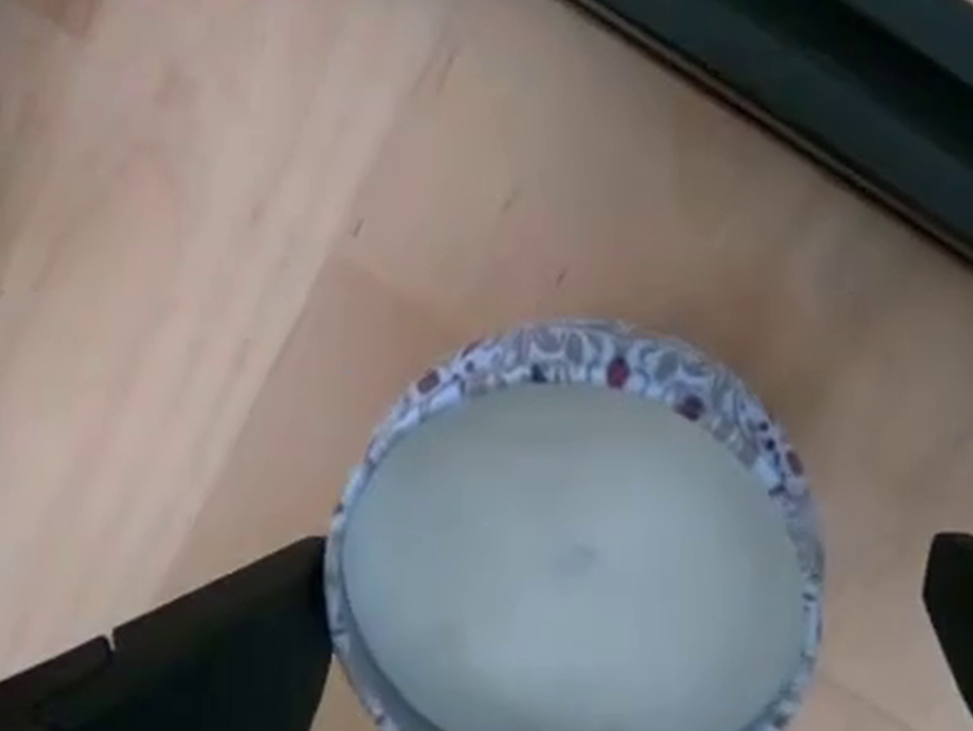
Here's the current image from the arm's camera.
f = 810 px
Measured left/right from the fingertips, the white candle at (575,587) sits 0.3 in left.
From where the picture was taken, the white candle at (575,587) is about 3.9 in away.
